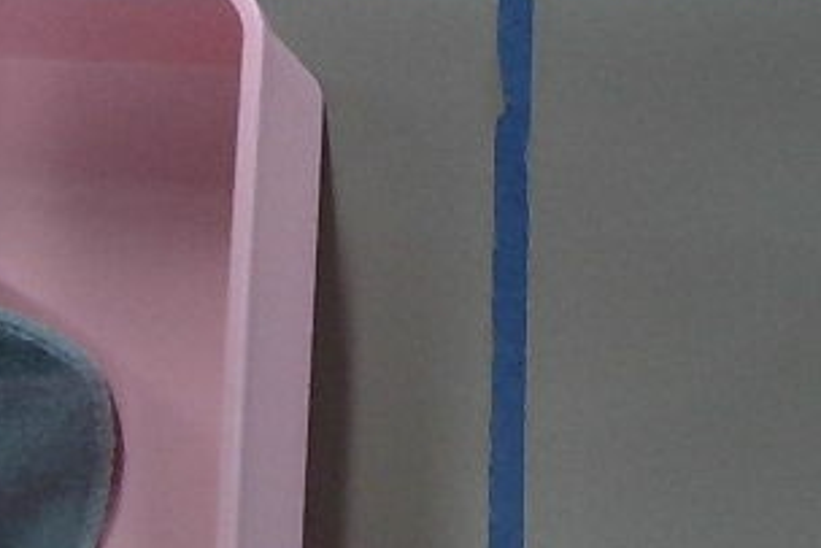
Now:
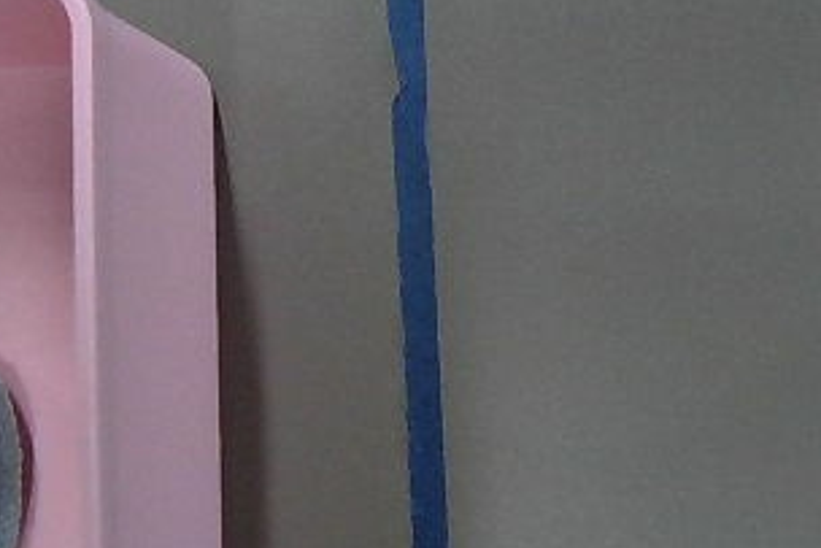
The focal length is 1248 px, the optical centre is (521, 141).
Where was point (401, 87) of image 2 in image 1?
[505, 108]
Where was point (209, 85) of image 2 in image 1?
[320, 93]
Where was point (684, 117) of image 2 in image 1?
[777, 154]
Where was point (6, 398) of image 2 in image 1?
[103, 384]
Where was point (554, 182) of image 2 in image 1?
[648, 208]
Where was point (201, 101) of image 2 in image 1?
[314, 109]
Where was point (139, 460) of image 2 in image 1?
[264, 452]
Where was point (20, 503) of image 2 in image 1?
[108, 488]
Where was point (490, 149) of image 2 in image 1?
[588, 173]
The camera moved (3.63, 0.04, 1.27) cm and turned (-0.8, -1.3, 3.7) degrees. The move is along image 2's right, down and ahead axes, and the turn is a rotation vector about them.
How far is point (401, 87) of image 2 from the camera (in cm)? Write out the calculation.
Same point in image 1: (505, 108)
Lens distortion: small
Without the rotation = (505, 108) rotated by (0.8, 1.3, -3.7) degrees = (531, 91)
Parallax in x = 531 − 401 = 130 px
Pixels from centre = 531 − 521 = 10 px
Depth = (focal length × move right − pixels from centre × move ahead) ÷ parallax = (1248 × 3.63 − 10 × 1.27) ÷ 130 = (4530.24 − 12.7) ÷ 130 = 4517.54 ÷ 130 = 34.8 cm
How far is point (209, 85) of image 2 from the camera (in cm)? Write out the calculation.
Same point in image 1: (320, 93)
Lens distortion: small
Without the rotation = (320, 93) rotated by (0.8, 1.3, -3.7) degrees = (346, 88)
Parallax in x = 346 − 209 = 137 px
Pixels from centre = 346 − 521 = -175 px
Depth = (focal length × move right − pixels from centre × move ahead) ÷ parallax = (1248 × 3.63 − (-175) × 1.27) ÷ 137 = (4530.24 − (-222.25)) ÷ 137 = 4752.49 ÷ 137 = 34.7 cm
